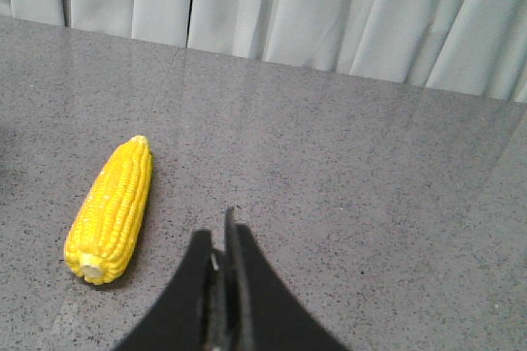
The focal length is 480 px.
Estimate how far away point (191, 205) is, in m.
0.47
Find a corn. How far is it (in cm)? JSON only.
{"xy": [101, 241], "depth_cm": 35.7}
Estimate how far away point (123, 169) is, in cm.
43.0
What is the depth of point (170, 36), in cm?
77.7
